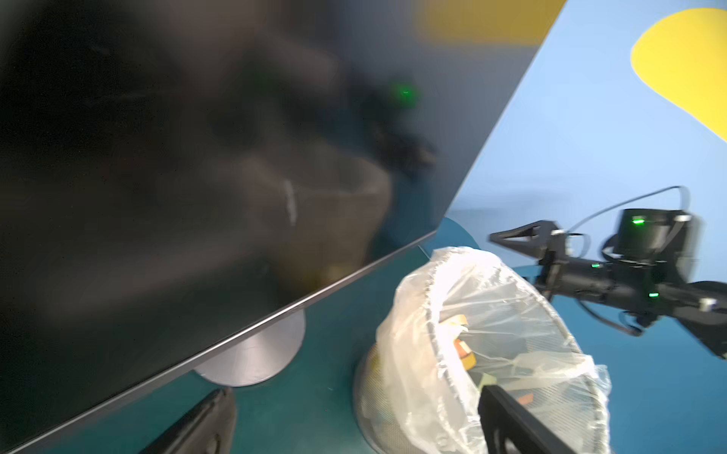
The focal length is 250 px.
- Operator check: the wastebasket seen at (433, 314) left or right of TCP? Format: JSON
- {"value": "right"}
- Measure the sideways offset of the monitor seen at (158, 196) from the jaws. Measure in mm. Format: JSON Use signs: + is right.
- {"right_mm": -89}
- Along the gripper's forward direction, how far do the fingertips have left to the wastebasket seen at (433, 314)? Measure in mm. Format: JSON
- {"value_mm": 125}
- Quick one: in the hand's frame, is the monitor seen at (158, 196) up or down from the tool line, and how far? Measure in mm. Format: JSON Positive means up.
- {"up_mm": 54}
